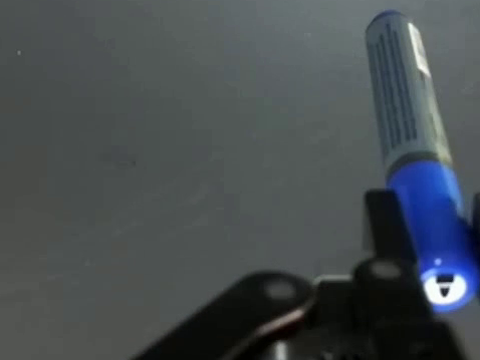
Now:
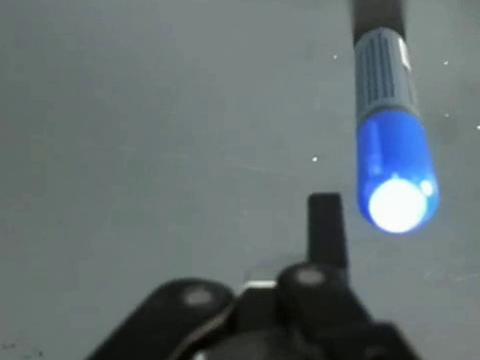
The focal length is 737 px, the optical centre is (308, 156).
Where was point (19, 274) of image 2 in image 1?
[116, 92]
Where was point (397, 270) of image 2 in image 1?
[438, 85]
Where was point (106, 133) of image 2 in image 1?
out of view
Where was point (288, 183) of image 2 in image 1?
[346, 7]
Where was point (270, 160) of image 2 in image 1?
out of view
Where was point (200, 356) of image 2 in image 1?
on the gripper
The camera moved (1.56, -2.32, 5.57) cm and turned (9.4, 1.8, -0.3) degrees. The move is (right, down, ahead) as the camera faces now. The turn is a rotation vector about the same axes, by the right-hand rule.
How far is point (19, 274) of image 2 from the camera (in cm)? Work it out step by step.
In image 1: (116, 92)
Lens distortion: small
With the camera's turn undone = (116, 92) rotated by (-9.4, -1.8, 0.3) degrees = (91, 212)
Disparity in x = 91 − 19 = 72 px
Pixels from centre = 91 − 308 = -217 px
Depth = (focal length × move right − pixels from centre × move ahead) / disparity = (737 × 1.56 − (-217) × 5.57) / 72 = (1149.72 − (-1208.69)) / 72 = 2358.41 / 72 = 32.8 cm
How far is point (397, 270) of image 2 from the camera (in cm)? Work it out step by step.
In image 1: (438, 85)
Lens distortion: small
With the camera's turn undone = (438, 85) rotated by (-9.4, -1.8, 0.3) degrees = (414, 207)
Disparity in y = 207 − 270 = -63 px
Pixels from centre = 207 − 156 = 51 px
Depth = (focal length × move down − pixels from centre × move ahead) / disparity = (737 × (-2.32) − 51 × 5.57) / (-63) = (-1709.84 − 284.07) / (-63) = -1993.91 / (-63) = 31.6 cm
